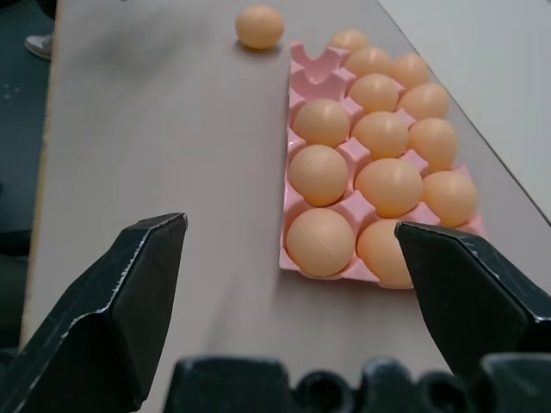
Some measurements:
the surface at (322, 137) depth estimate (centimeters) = 23.8
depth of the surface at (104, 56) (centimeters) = 29.8
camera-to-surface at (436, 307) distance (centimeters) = 8.4
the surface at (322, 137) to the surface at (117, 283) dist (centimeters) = 19.8
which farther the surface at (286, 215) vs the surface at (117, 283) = surface at (286, 215)
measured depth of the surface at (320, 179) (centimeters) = 21.1
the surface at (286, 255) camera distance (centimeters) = 19.2
